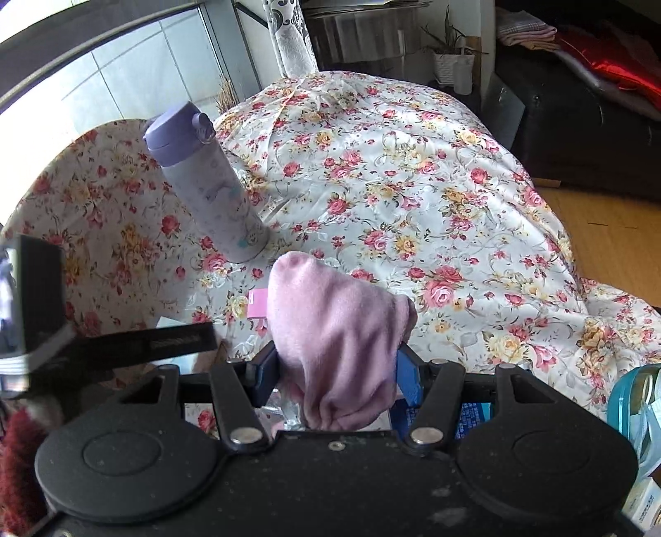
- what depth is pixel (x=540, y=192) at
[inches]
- 33.1 inches
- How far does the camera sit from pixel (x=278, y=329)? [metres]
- 0.121 metres
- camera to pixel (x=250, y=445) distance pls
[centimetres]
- 5.2 centimetres
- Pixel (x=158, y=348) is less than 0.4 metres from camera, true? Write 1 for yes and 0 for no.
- 1
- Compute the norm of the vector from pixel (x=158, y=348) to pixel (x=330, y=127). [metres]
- 0.424 metres
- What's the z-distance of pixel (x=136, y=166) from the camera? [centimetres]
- 31.4 centimetres
